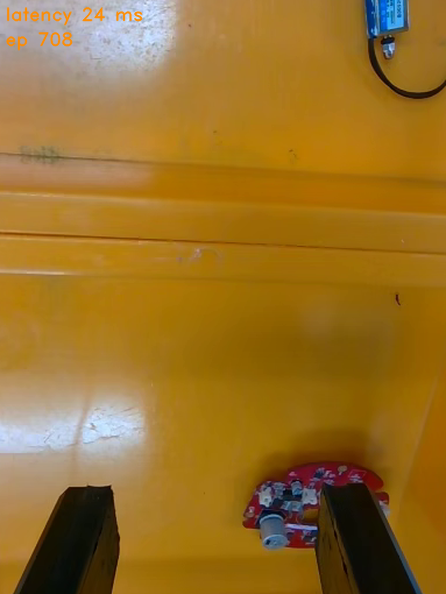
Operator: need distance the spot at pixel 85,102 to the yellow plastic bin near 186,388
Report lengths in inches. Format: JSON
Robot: {"result_in": 6.3}
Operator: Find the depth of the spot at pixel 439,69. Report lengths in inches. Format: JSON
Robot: {"result_in": 8.3}
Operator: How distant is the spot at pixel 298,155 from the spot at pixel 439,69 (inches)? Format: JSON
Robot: {"result_in": 3.0}
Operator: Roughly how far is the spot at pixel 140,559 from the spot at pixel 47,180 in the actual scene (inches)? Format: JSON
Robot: {"result_in": 10.4}
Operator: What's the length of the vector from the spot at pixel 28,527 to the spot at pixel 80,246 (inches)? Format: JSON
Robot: {"result_in": 8.9}
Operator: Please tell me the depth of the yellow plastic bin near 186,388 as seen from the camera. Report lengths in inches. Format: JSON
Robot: {"result_in": 10.5}
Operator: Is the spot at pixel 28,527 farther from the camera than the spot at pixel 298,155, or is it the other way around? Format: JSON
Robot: {"result": "spot at pixel 28,527"}
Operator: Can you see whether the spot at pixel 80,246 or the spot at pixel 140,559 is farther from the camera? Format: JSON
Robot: {"result": "spot at pixel 140,559"}
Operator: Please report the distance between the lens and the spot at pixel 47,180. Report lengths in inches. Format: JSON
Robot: {"result_in": 7.0}
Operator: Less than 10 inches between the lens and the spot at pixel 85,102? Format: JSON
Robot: {"result": true}
